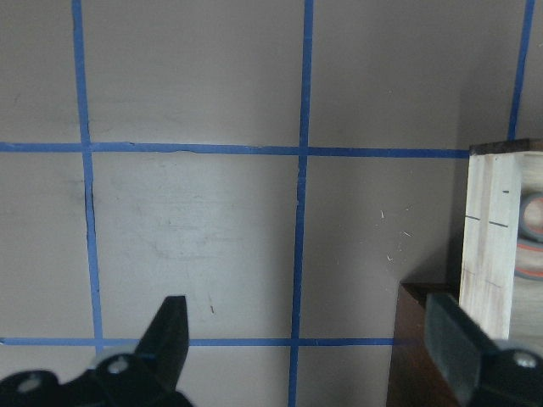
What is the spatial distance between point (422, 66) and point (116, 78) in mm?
334

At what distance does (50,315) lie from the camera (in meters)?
0.473

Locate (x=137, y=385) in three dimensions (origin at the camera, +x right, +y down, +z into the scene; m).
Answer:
(-0.032, 0.042, 0.090)

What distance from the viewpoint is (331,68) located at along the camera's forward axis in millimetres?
433

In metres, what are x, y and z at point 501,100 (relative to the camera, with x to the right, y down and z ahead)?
(0.253, -0.116, 0.449)

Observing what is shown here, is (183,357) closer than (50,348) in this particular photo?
Yes

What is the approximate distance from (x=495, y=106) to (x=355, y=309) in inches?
11.36

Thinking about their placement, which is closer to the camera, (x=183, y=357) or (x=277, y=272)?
(x=183, y=357)

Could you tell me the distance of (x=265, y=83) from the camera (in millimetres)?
433

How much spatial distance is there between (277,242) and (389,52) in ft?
0.809

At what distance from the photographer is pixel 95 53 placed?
0.420 metres

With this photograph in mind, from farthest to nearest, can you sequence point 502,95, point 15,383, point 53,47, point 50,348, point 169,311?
point 50,348 → point 502,95 → point 53,47 → point 169,311 → point 15,383

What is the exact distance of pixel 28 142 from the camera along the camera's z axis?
17.08 inches

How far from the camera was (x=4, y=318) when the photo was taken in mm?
471

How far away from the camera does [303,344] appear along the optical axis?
497mm

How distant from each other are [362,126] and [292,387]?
338mm

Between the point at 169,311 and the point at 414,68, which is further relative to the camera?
the point at 414,68

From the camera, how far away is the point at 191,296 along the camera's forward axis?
47.7 centimetres

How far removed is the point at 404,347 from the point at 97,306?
36.9cm

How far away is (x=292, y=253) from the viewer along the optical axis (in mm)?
472

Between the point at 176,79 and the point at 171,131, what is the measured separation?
56mm

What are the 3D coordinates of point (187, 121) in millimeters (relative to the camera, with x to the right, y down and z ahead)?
(-101, -89, 437)

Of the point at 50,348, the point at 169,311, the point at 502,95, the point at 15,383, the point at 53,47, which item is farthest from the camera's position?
the point at 50,348
